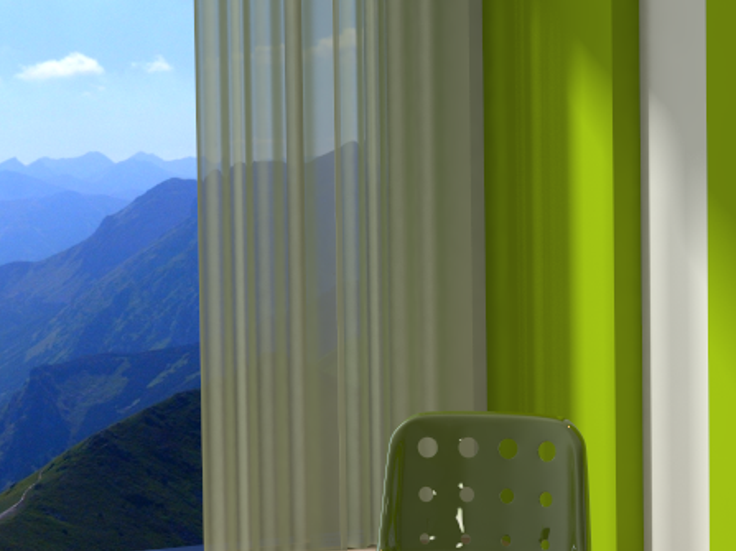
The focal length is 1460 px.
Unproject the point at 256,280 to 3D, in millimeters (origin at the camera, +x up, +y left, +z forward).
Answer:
(-17, 387, 5028)

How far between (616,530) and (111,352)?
22.6 ft

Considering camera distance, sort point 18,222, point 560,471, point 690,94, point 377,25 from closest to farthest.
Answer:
point 560,471, point 690,94, point 377,25, point 18,222

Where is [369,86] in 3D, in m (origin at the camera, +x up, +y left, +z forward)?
(0.67, 0.00, 5.14)

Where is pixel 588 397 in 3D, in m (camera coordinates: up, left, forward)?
(-0.40, -0.72, 4.81)

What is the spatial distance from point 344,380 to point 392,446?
1839mm

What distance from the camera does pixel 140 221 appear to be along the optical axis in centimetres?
1098

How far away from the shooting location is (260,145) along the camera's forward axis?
500 centimetres

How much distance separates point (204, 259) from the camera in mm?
4961

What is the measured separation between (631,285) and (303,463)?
4.23 ft

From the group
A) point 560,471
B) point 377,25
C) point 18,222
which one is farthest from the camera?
point 18,222

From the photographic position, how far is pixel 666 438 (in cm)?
459

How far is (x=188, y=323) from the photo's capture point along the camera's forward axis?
11035 millimetres

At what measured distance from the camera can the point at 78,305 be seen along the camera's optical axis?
10946mm

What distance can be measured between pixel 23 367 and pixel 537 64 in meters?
6.79

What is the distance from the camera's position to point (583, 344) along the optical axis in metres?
4.83

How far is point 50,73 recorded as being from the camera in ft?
35.6

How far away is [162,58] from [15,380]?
8.72 feet

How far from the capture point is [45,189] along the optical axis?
1087cm

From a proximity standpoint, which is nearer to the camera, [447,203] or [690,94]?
[690,94]

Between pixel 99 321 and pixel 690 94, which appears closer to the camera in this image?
pixel 690 94

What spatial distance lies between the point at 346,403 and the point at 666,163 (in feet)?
4.68

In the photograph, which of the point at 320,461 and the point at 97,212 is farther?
the point at 97,212
